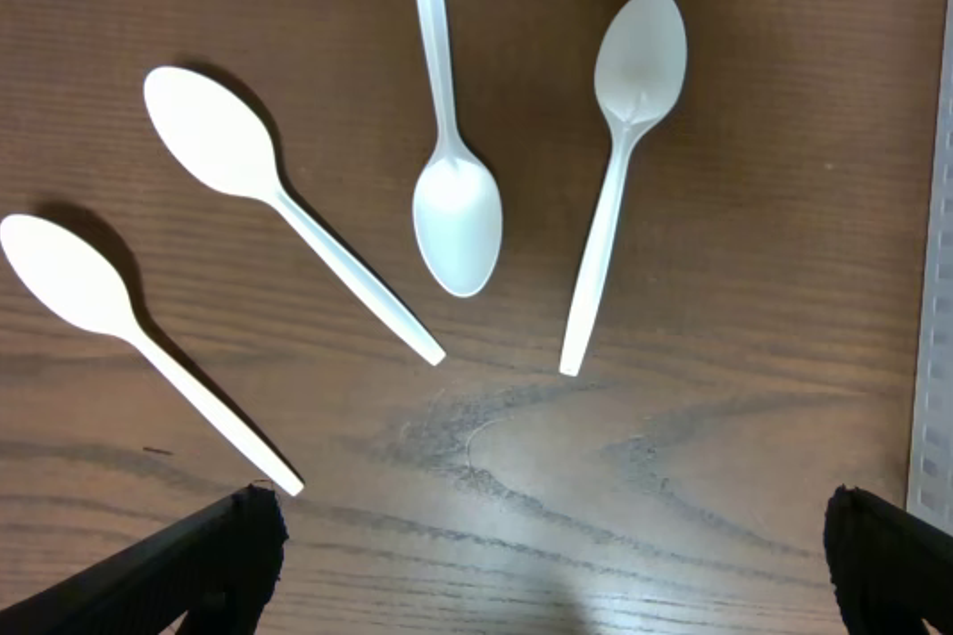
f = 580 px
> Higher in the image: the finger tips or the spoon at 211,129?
the spoon at 211,129
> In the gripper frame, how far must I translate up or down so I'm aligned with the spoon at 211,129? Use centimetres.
up 3.5 centimeters
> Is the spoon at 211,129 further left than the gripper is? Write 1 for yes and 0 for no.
1
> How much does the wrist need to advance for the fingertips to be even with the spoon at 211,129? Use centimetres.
approx. 18.4 centimeters
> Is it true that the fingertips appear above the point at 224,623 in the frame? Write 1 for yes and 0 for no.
1
